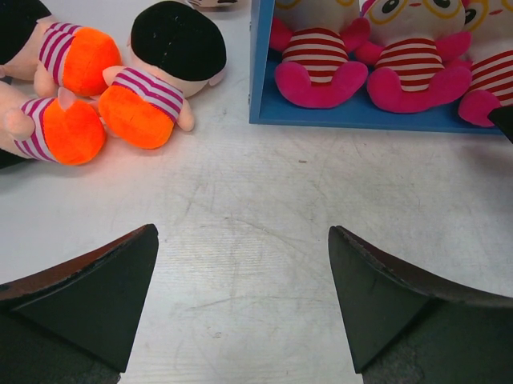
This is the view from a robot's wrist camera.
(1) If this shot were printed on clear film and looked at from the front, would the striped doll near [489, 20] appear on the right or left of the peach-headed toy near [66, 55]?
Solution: Right.
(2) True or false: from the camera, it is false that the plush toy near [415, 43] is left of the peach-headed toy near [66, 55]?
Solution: True.
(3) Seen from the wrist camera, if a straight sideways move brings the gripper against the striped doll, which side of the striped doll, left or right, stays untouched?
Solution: Right.
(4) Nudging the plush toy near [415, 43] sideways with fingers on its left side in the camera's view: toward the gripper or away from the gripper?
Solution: Away from the gripper.
